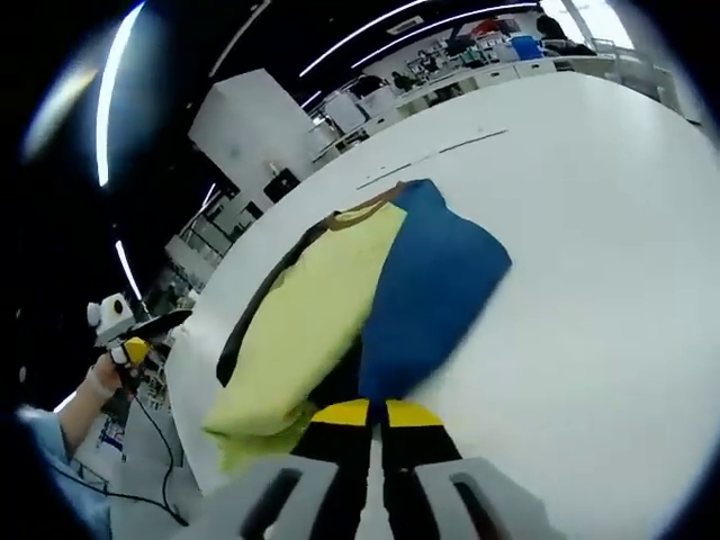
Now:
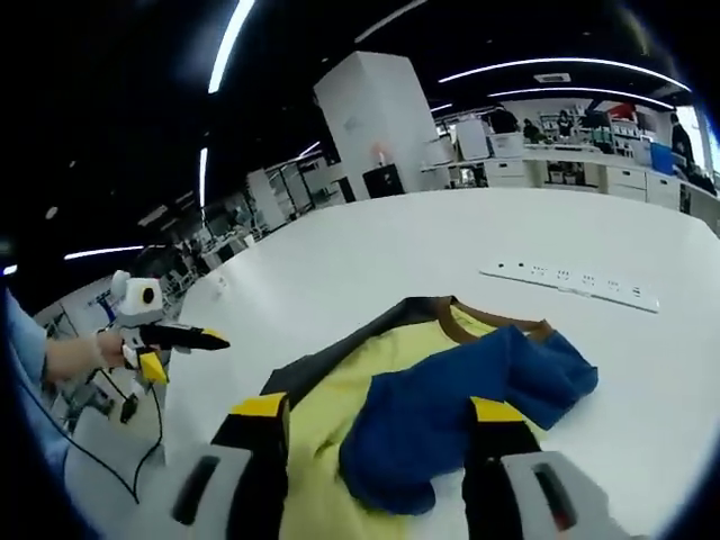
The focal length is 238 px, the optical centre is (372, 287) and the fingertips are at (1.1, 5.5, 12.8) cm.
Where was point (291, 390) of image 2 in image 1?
[239, 328]
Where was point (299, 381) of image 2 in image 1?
[246, 317]
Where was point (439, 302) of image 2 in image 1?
[326, 219]
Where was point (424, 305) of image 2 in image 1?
[318, 227]
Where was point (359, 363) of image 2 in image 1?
[284, 283]
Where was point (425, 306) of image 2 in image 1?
[319, 227]
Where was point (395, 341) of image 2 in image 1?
[304, 258]
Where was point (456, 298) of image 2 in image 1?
[338, 211]
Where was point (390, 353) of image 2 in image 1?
[303, 265]
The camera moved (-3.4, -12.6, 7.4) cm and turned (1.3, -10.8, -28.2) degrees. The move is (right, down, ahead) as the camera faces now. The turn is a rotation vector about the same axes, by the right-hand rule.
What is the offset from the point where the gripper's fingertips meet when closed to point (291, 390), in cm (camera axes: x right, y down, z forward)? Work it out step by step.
Match in image 1: (239, 328)
Lens distortion: too large to triangulate
Estimated depth ~ 22.2 cm
Right of the camera ~ -8.4 cm
Down from the camera ~ 10.8 cm
Offset = (right, down, depth) - fingertips = (-8.4, 10.8, 22.2) - (1.1, 5.5, 12.8) = (-9.5, 5.3, 9.4) cm
Between the fingers? no
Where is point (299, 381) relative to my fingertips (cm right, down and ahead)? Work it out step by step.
Match in image 1: (246, 317)
Lens distortion: too large to triangulate
Estimated depth ~ 23.4 cm
Right of the camera ~ -7.8 cm
Down from the camera ~ 10.2 cm
Offset = (right, down, depth) - fingertips = (-7.8, 10.2, 23.4) - (1.1, 5.5, 12.8) = (-8.9, 4.7, 10.6) cm
Between the fingers? no
